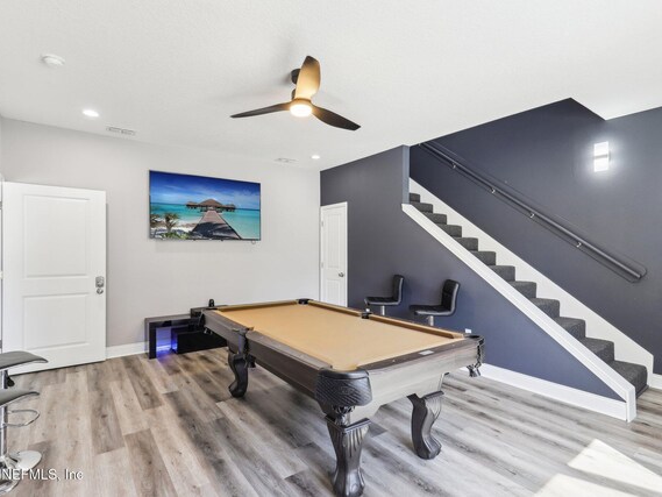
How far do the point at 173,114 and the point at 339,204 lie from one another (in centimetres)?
287

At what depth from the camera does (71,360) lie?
393 cm

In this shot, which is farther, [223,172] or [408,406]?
[223,172]

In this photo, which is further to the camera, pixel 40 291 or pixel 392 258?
pixel 392 258

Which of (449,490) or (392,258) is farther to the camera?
(392,258)

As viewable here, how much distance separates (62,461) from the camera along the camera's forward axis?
2.17 metres

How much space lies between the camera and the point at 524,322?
11.5ft

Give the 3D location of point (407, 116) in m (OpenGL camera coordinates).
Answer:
(0.81, 1.39, -3.71)

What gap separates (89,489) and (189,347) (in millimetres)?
2640

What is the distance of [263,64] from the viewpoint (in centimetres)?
264

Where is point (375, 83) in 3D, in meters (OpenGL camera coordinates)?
(0.37, 1.40, -2.96)

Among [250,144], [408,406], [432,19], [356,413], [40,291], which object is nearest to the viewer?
[356,413]

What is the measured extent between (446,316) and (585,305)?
59.3 inches

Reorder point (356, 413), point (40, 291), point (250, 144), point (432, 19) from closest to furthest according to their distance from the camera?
point (356, 413) → point (432, 19) → point (40, 291) → point (250, 144)

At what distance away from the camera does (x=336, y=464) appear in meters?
2.01

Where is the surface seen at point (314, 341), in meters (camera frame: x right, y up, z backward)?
(-0.11, -0.60, -2.26)

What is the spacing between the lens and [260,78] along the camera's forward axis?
285 centimetres

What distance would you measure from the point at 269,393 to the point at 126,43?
9.85 feet

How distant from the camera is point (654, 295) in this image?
11.3 feet

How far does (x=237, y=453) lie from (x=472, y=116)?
3.73m

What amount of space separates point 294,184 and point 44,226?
11.1 ft

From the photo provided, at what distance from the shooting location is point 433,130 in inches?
163

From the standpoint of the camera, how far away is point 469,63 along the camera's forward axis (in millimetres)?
2632
